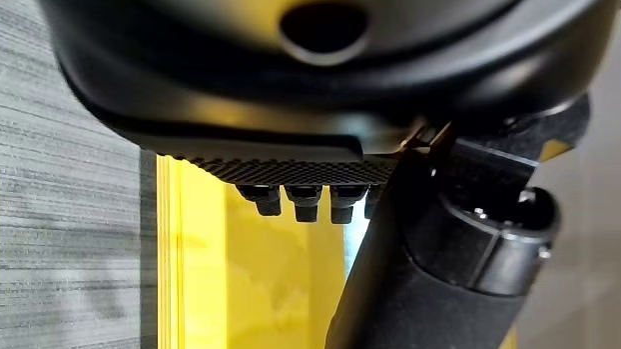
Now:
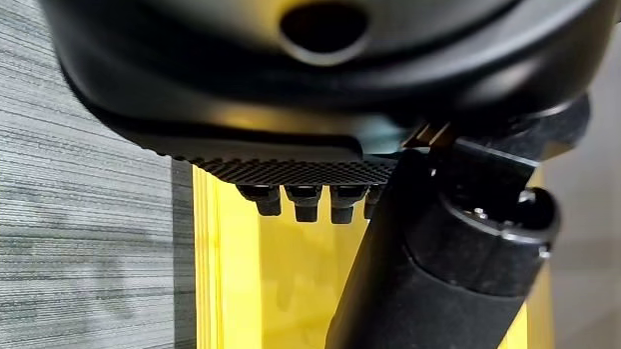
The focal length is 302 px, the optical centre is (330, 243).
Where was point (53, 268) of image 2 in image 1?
[11, 258]
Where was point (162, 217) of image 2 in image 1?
[129, 208]
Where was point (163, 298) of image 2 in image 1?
[128, 291]
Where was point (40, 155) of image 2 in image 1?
[0, 142]
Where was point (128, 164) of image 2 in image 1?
[93, 153]
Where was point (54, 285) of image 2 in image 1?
[12, 275]
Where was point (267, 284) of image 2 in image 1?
[234, 278]
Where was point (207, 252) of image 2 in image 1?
[170, 243]
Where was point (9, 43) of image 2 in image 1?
out of view
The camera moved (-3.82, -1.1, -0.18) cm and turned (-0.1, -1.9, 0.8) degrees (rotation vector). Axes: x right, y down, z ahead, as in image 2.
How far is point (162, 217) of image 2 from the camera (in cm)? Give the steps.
Same point in image 1: (129, 208)
Lens distortion: small
Corrected for the turn = (129, 208) rotated by (0.1, 1.9, -0.8) degrees = (143, 211)
Shift in x = 143 - 162 = -19 px
Pixels from centre = 143 - 330 = -187 px
Depth = (focal length * move right - pixels from centre * move ahead) / shift = (302 * (-3.82) - (-187) * (-0.18)) / (-19) = (-1153.64 - 33.66) / (-19) = -1187.3 / (-19) = 62.5 cm
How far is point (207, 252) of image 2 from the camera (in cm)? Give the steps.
Same point in image 1: (170, 243)
Lens distortion: small
Corrected for the turn = (170, 243) rotated by (0.1, 1.9, -0.8) degrees = (183, 245)
Shift in x = 183 - 207 = -24 px
Pixels from centre = 183 - 330 = -147 px
Depth = (focal length * move right - pixels from centre * move ahead) / shift = (302 * (-3.82) - (-147) * (-0.18)) / (-24) = (-1153.64 - 26.46) / (-24) = -1180.1 / (-24) = 49.2 cm
